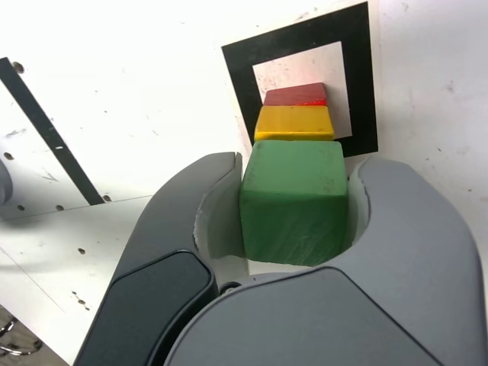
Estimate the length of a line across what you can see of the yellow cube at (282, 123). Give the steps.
True size ≈ 4.0 cm
Edges: (256, 123), (331, 123)
Size in pixels = 331 - 256 = 75 px
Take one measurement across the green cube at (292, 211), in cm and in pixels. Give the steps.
True size ≈ 5.2 cm
Edges: (292, 263), (294, 141)
Size in pixels = sqrt((294 - 292)^2 + (263 - 141)^2) = 122 px
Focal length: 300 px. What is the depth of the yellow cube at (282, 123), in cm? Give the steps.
Depth = focal length * true size / size in pixels = 300 * 4.0 / 75 = 16.0 cm
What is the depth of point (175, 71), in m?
0.223
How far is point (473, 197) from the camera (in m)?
0.245
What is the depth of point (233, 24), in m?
0.200
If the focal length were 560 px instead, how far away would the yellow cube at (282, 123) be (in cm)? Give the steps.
Depth = focal length * true size / size in pixels = 560 * 4.0 / 75 = 29.9 cm
